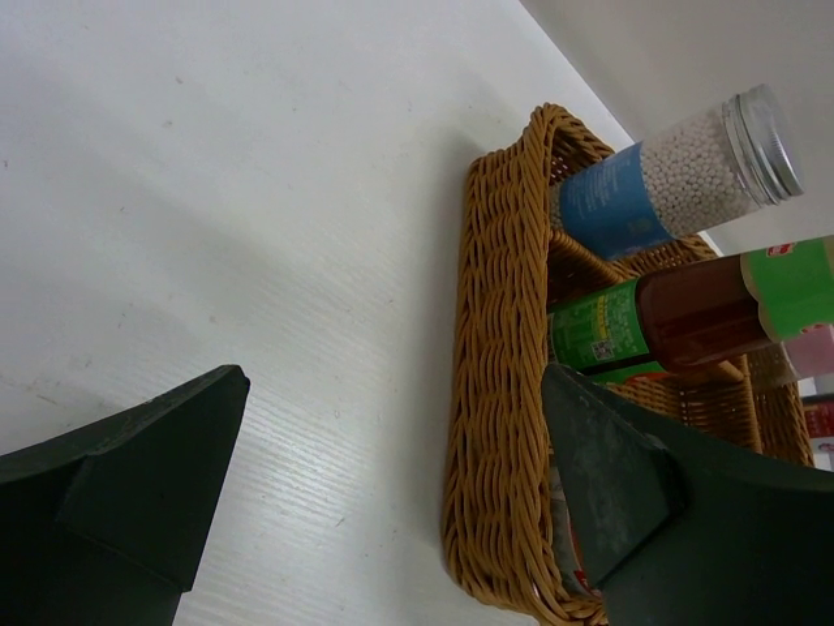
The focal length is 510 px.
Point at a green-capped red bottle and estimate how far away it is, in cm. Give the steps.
Position in the image: (675, 320)
Edge pixels: (685, 266), (707, 364)
Size in the image = √((707 - 685)² + (364 - 266)²) = 100 px
Real size ≈ 4.6 cm
Depth = focal length × real size / size in the image = 510 × 4.6 / 100 = 23.5 cm
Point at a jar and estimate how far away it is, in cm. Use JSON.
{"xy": [722, 163], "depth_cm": 24.0}
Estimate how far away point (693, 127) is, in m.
0.253
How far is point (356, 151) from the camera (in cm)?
28.1
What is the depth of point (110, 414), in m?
0.172
